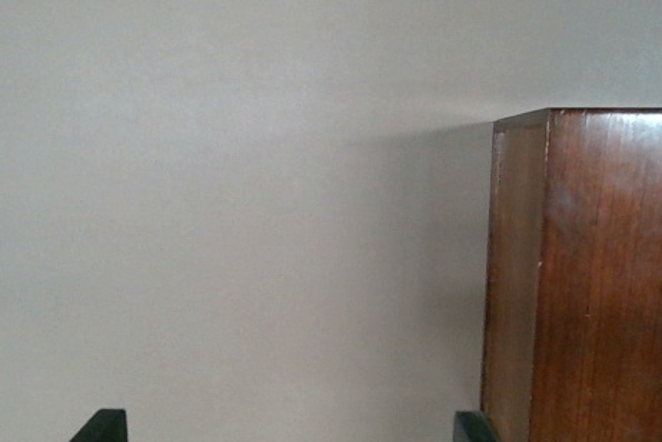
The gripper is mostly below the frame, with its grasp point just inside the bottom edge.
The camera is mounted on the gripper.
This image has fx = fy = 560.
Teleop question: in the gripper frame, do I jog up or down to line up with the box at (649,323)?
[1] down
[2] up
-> 1
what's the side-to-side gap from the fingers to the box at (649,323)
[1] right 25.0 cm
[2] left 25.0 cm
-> 1
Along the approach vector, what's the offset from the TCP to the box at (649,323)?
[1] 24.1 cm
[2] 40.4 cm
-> 1
